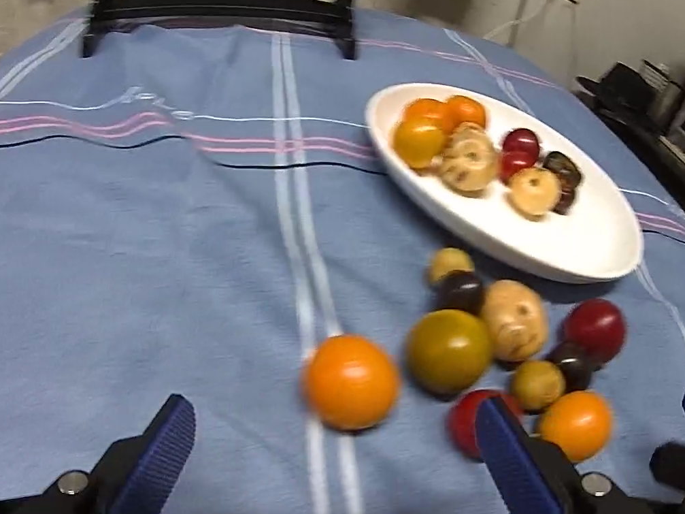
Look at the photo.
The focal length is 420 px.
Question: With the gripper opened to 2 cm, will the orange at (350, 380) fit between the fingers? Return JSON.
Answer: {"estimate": false}

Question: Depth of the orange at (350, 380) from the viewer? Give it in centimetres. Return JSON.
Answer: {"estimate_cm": 15.5}

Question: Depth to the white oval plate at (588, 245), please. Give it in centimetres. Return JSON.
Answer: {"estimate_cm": 30.2}

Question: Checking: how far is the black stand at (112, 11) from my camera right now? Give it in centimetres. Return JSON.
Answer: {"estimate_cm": 41.0}

